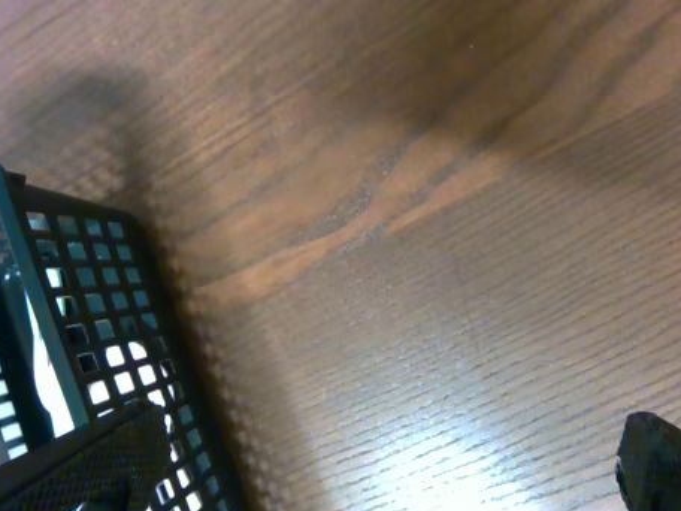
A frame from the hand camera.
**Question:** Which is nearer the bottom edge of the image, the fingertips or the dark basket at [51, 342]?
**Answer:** The fingertips.

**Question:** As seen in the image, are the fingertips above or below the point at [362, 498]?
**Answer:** Above.

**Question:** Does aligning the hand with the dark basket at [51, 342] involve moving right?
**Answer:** Nope.

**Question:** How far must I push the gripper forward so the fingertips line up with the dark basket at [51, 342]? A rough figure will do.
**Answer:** Approx. 7 centimetres.

